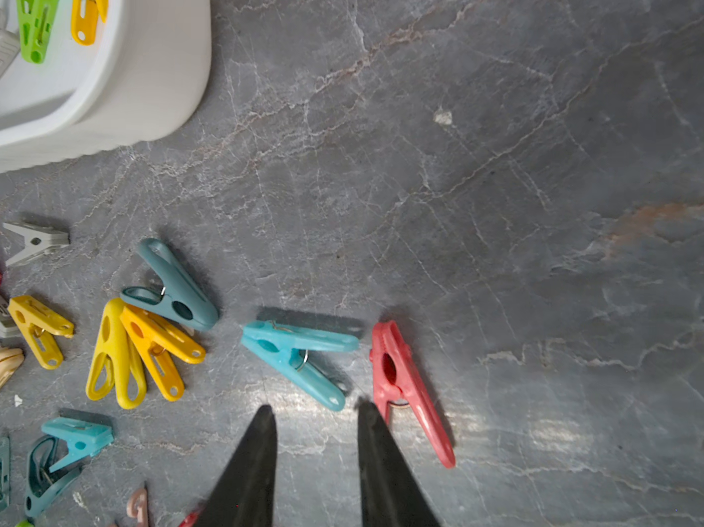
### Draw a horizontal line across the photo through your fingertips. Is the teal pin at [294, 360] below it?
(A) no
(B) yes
(A) no

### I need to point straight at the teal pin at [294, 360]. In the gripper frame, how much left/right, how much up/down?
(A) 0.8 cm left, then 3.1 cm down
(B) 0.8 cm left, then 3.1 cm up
(A) 0.8 cm left, then 3.1 cm down

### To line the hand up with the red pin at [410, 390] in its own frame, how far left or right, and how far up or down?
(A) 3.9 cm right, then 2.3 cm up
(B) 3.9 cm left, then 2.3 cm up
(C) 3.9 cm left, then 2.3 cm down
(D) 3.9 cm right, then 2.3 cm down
(D) 3.9 cm right, then 2.3 cm down

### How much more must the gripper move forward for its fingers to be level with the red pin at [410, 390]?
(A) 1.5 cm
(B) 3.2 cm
(B) 3.2 cm

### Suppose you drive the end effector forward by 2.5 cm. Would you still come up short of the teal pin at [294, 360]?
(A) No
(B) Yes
(B) Yes

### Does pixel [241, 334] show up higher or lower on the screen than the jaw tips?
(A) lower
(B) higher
(B) higher

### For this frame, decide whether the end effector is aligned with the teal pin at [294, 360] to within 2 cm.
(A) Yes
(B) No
(B) No

